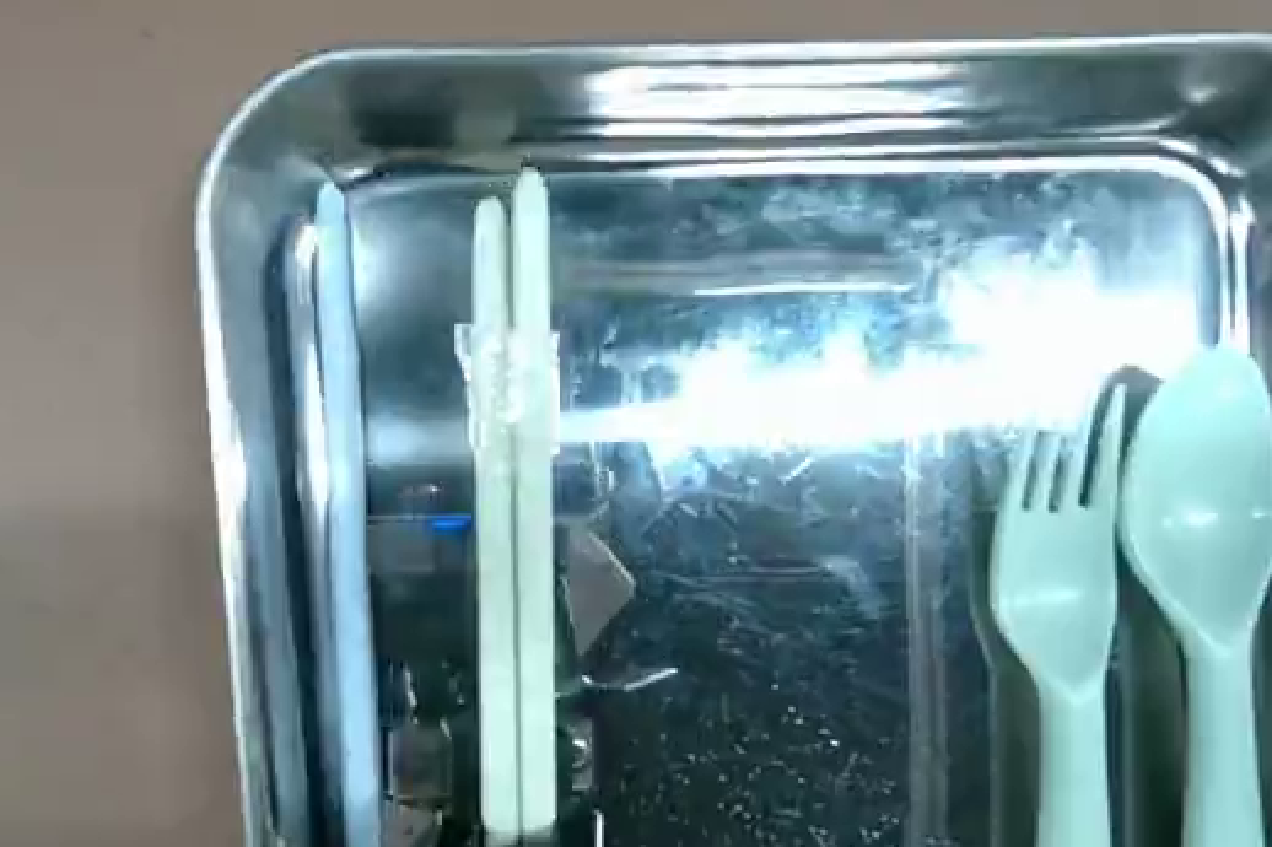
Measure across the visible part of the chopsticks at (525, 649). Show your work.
Actual size ~ 1.3 cm
Edges: (477, 649), (556, 649)
Size in pixels = 556 - 477 = 79 px
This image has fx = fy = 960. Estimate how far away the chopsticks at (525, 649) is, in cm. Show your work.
Distance = focal length * actual size / size in pixels = 960 * 1.3 / 79 = 15.8 cm
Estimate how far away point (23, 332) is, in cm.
16.9
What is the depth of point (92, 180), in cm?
16.8
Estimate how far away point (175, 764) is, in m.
0.18
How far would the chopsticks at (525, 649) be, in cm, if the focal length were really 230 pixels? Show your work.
Distance = focal length * actual size / size in pixels = 230 * 1.3 / 79 = 3.8 cm
